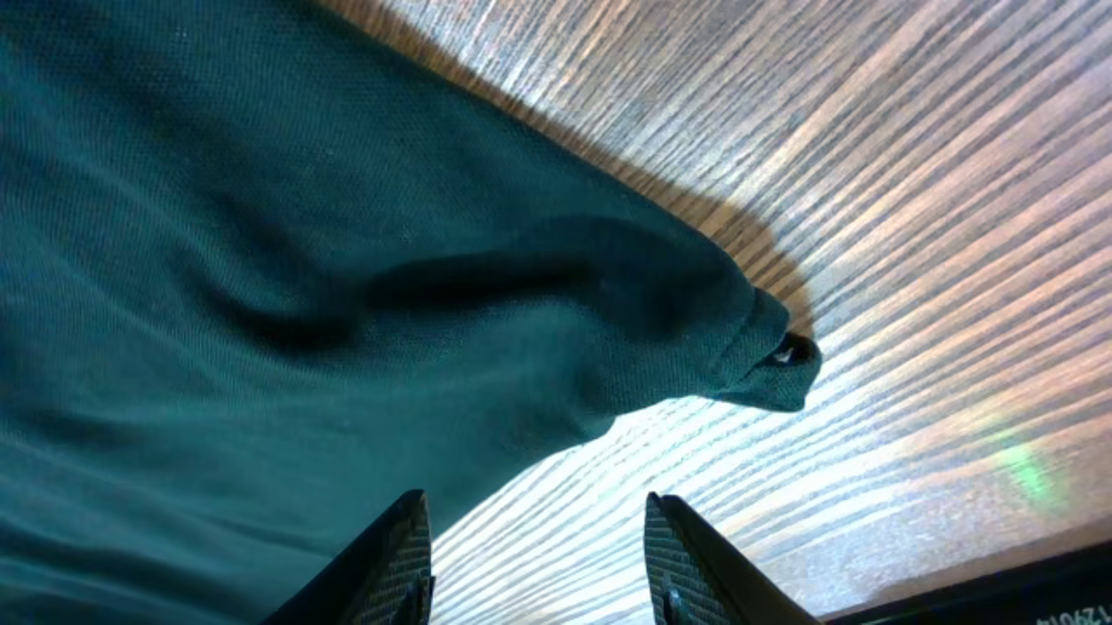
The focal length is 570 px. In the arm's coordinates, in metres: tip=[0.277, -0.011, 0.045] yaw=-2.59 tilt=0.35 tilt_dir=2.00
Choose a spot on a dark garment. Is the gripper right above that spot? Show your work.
Dark garment: at (350, 302)
Where the gripper would land: (561, 319)
Gap right in the picture ≈ -0.050 m
Gap up in the picture ≈ 0.001 m
Picture right, in the arm's axes = (cos(yaw), sin(yaw)) = (cos(-2.59), sin(-2.59)) = (-0.852, -0.524)
Picture up, in the arm's axes = (-sin(yaw), cos(yaw)) = (0.524, -0.852)
Move = gap right × picture right + gap up × picture up = -0.050 × (-0.852, -0.524) + 0.001 × (0.524, -0.852) = (0.043, 0.025) m
New position = tip + move = (0.277, -0.011) + (0.043, 0.025) = (0.320, 0.014) m
Length of the move = √(0.043² + 0.025²) = 0.050 m
Lined up (within 0.02 m)? 0.050 ≥ 0.02, so no
